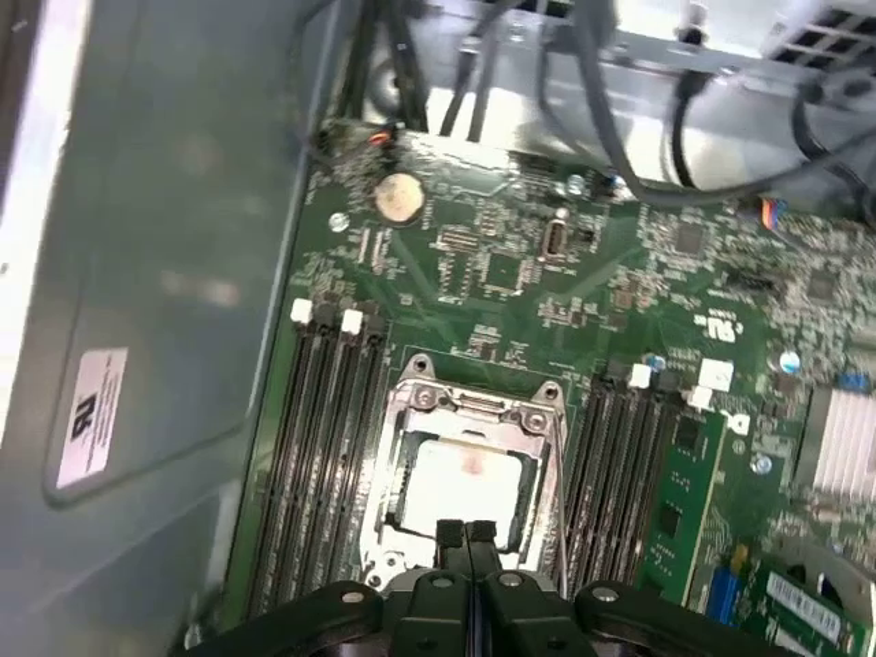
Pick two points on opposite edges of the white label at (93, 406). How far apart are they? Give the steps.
Physical span: about 3.0 cm
Opposite edges: (80, 479), (104, 350)
Span in the image = sqrt((104 - 80)^2 + (479 - 350)^2) = 131 px
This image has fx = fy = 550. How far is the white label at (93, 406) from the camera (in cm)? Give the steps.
Depth = focal length * physical span / span in the image = 550 * 3.0 / 131 = 12.6 cm
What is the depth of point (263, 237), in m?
0.201
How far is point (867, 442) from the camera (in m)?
0.216
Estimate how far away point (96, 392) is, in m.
0.120
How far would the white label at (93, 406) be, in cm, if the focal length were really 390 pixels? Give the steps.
Depth = focal length * physical span / span in the image = 390 * 3.0 / 131 = 8.9 cm
